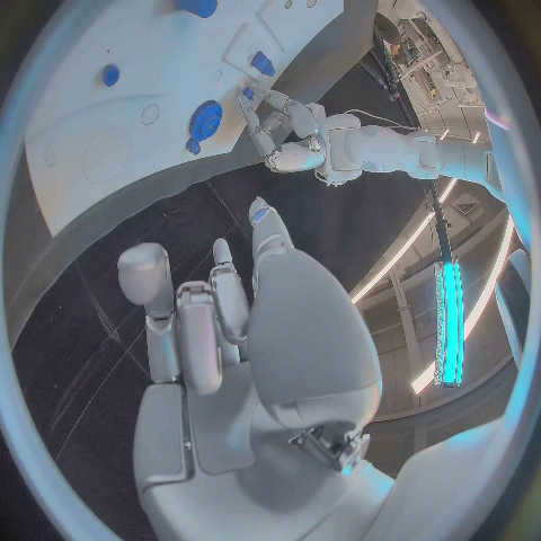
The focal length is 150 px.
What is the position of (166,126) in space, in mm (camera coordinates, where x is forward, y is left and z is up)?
(144, 133, 155)

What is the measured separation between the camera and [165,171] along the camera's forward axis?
0.695ft

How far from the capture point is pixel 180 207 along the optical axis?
727 mm

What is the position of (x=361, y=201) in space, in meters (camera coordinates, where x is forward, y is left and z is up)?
(0.773, -0.580, 0.332)

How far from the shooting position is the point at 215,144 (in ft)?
0.914

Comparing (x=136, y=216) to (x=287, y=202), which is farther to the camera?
(x=287, y=202)

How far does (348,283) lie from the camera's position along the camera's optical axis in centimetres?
106.4

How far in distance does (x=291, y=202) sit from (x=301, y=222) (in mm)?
121

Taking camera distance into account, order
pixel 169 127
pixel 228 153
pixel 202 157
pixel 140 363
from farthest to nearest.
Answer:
pixel 140 363 > pixel 228 153 > pixel 202 157 > pixel 169 127

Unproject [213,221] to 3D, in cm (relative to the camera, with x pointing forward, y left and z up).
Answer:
(85.9, 30.5, 23.1)

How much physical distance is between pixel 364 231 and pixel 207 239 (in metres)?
0.976

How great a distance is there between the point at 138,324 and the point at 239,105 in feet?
2.334

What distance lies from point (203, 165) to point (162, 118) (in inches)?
7.03

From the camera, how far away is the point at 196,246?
2.489 ft

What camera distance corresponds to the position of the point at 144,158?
0.151 m

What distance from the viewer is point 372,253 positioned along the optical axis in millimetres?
925

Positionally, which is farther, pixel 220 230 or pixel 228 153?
pixel 220 230

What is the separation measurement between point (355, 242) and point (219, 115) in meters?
0.989

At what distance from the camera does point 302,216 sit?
2.891ft

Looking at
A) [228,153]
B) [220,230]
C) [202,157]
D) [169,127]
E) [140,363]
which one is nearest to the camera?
[169,127]

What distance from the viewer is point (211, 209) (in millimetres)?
861

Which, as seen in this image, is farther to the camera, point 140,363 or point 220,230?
point 220,230

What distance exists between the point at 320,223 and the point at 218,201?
0.641m
